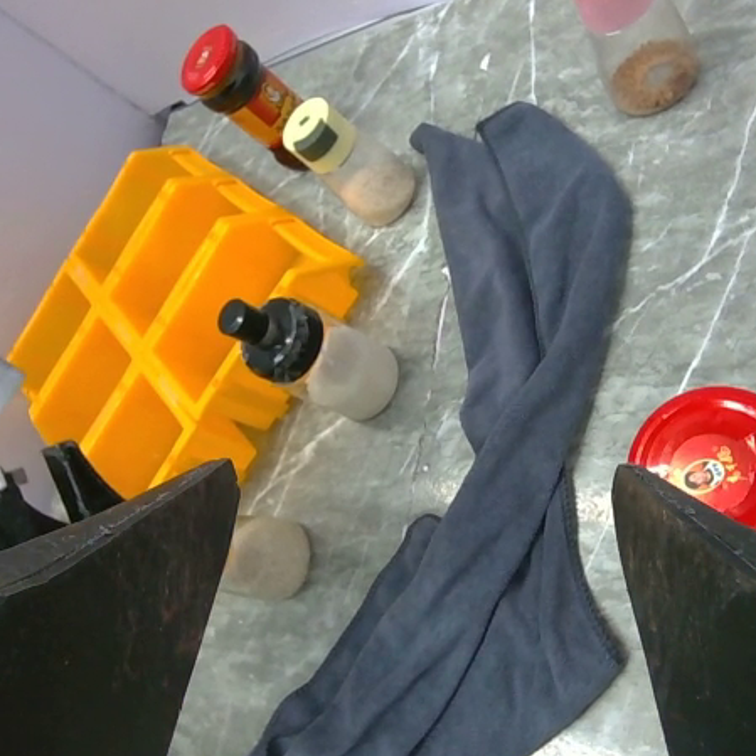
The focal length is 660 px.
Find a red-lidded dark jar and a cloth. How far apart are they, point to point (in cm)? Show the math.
Red-lidded dark jar: at (223, 71), depth ~ 55.5 cm
Cloth: at (477, 649), depth ~ 40.7 cm
Offset in the image plane ~ 47.7 cm
Depth offset = 55.5 - 40.7 = 14.8 cm
Total distance = sqrt(offset in the image plane**2 + depth offset**2) = sqrt(47.7**2 + 14.8**2) = 49.9 cm
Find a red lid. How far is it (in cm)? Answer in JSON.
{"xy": [721, 443], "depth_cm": 24.4}
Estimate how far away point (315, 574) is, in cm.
50.8
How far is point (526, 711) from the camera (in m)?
0.38
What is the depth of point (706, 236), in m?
0.42
